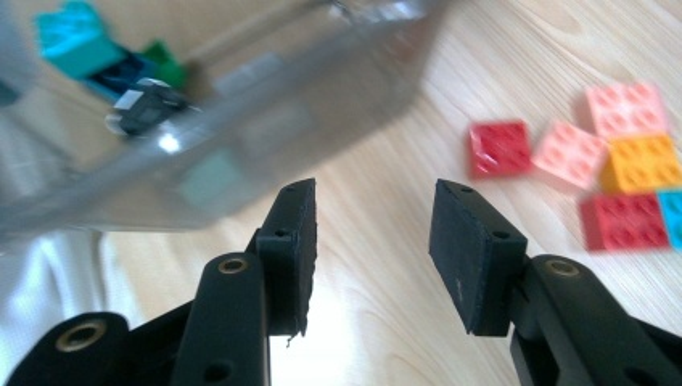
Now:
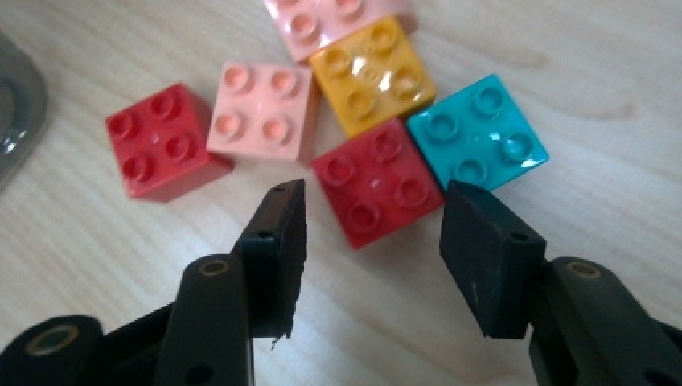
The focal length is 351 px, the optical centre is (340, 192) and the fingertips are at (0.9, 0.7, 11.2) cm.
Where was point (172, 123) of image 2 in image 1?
[513, 141]
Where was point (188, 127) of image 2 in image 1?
[523, 148]
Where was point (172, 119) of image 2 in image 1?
[514, 140]
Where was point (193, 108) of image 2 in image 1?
[527, 138]
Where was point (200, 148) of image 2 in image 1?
[524, 162]
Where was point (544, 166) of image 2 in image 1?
out of view
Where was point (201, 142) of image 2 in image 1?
[526, 159]
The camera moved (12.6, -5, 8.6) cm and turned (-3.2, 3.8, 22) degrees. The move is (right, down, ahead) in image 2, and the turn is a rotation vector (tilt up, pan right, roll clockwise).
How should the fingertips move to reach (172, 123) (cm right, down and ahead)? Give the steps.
In image 1: (513, 141)
Lens distortion: small
With the camera's turn undone = (513, 141) rotated by (3.2, -3.8, -22) degrees = (453, 67)
Shift in x = 453 - 172 = 281 px
Pixels from centre = 453 - 340 = 113 px
Depth = (focal length · move right - pixels from centre · move ahead) / shift = (351 · 12.6 - 113 · 8.6) / 281 = (4422.6 - 971.8) / 281 = 3450.8 / 281 = 12.3 cm
Right of the camera = (x - centre x) · depth / focal length = (172 - 340) · 12.3 / 351 = -5.9 cm
Down from the camera = (y - centre y) · depth / focal length = (123 - 192) · 12.3 / 351 = -2.4 cm
Offset = (right, down, depth) - fingertips = (-5.9, -2.4, 12.3) - (0.9, 0.7, 11.2) = (-6.8, -3.1, 1.1) cm
Is that point where the fingertips would close? no
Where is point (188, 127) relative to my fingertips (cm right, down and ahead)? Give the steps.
In image 1: (523, 148)
Lens distortion: small
With the camera's turn undone = (523, 148) rotated by (3.2, -3.8, -22) degrees = (465, 70)
Shift in x = 465 - 188 = 277 px
Pixels from centre = 465 - 340 = 125 px
Depth = (focal length · move right - pixels from centre · move ahead) / shift = (351 · 12.6 - 125 · 8.6) / 277 = (4422.6 - 1075) / 277 = 3347.6 / 277 = 12.1 cm
Right of the camera = (x - centre x) · depth / focal length = (188 - 340) · 12.1 / 351 = -5.2 cm
Down from the camera = (y - centre y) · depth / focal length = (127 - 192) · 12.1 / 351 = -2.2 cm
Offset = (right, down, depth) - fingertips = (-5.2, -2.2, 12.1) - (0.9, 0.7, 11.2) = (-6.1, -2.9, 0.9) cm
Is that point where the fingertips would close? no
